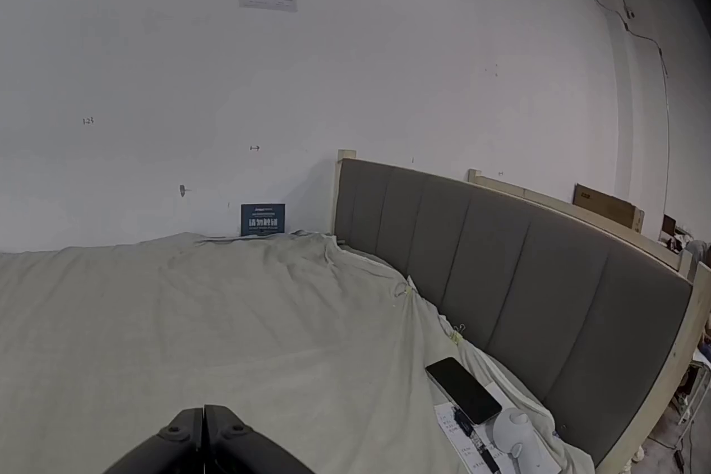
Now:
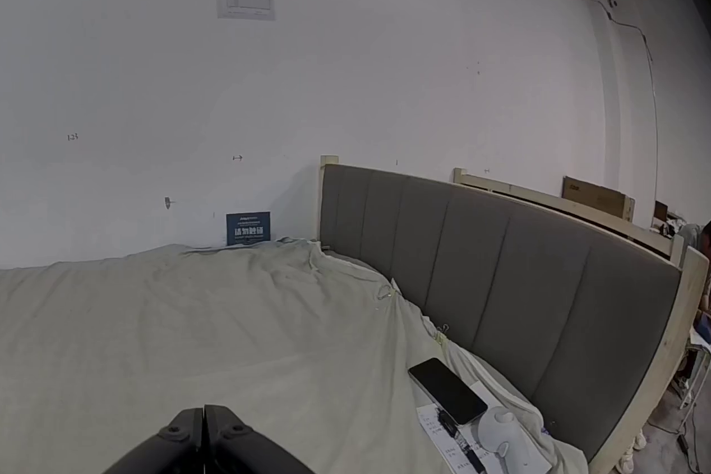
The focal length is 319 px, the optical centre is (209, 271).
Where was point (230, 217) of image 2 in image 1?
[244, 207]
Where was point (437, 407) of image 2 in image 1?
[453, 406]
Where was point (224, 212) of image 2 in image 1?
[238, 203]
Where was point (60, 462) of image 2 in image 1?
[74, 453]
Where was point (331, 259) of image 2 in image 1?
[347, 254]
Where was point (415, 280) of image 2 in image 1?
[431, 278]
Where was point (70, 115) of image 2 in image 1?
[86, 99]
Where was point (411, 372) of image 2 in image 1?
[429, 370]
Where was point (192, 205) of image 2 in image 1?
[207, 194]
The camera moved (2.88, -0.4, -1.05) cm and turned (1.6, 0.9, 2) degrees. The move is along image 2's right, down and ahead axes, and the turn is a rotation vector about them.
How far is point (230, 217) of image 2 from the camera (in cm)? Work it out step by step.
In image 1: (244, 207)
Lens distortion: small
Corrected for the turn = (244, 207) rotated by (-1.6, -0.9, -2) degrees = (237, 215)
Parallax in x = 237 − 230 = 7 px, too small to triangulate
Depth by eye ≈ 124.5 cm
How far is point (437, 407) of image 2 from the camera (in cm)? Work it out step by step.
In image 1: (453, 406)
Lens distortion: too large to triangulate
Depth by eye ≈ 38.6 cm
